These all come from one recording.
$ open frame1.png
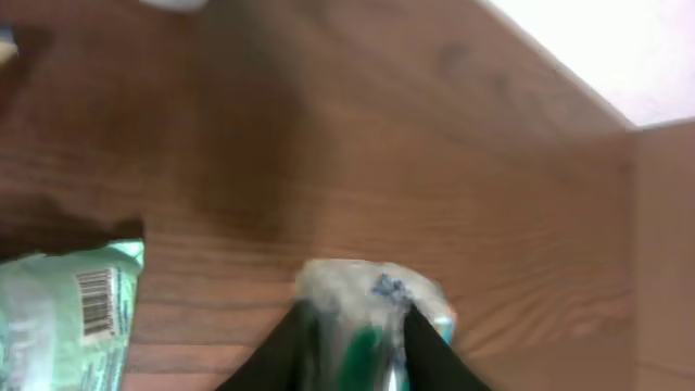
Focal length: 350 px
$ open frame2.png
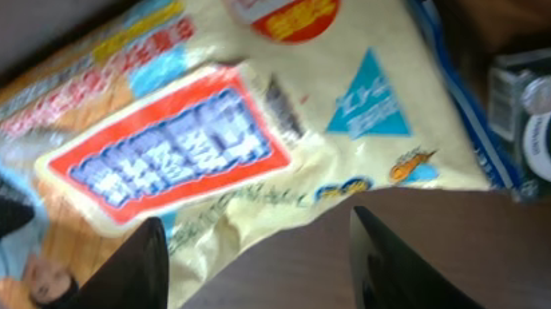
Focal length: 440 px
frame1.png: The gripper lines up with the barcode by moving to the left.
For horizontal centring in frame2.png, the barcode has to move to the left.
